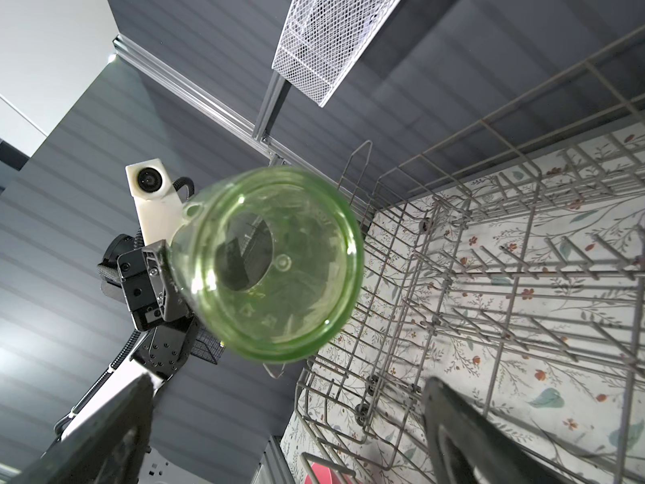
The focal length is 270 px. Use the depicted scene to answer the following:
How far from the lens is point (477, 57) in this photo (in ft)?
1.426

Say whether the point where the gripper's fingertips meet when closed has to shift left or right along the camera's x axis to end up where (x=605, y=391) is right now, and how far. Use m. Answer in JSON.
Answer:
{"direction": "right", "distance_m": 0.283}

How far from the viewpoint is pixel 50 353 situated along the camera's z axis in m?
0.597

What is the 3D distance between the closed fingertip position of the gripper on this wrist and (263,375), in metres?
0.816

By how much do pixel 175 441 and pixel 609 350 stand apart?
2.931 feet

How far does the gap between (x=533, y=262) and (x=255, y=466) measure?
849mm

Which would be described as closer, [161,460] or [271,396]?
[161,460]

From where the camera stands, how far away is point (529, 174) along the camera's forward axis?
1.534ft

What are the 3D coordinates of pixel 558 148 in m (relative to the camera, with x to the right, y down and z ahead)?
(0.368, -0.138, 0.477)

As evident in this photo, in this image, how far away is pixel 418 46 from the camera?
1.480 ft

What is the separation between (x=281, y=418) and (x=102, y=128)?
95.5 centimetres

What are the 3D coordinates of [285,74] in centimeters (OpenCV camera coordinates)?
(-6.4, -25.7, 43.8)

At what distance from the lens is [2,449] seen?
21.51 inches

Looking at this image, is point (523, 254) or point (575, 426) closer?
point (575, 426)

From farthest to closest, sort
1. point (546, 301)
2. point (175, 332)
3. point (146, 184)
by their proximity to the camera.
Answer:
point (546, 301) → point (175, 332) → point (146, 184)

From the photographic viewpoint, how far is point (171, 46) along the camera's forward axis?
67.3 cm

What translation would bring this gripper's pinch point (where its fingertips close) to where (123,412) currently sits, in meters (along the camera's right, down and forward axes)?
(-0.046, -0.003, -0.023)

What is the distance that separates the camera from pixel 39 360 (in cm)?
58.8

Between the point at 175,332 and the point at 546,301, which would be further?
the point at 546,301

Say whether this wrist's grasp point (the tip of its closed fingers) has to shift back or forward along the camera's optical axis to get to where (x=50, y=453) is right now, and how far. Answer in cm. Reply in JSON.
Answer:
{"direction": "back", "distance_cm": 3.9}

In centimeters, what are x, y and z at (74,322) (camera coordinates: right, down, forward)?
(-63.8, 19.5, 62.3)

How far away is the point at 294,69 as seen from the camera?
0.420 meters

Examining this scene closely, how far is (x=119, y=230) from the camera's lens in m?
0.684

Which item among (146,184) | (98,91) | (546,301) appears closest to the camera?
(146,184)

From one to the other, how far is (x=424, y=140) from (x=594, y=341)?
0.426 meters

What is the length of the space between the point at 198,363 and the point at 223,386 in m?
0.097

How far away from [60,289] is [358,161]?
0.851m
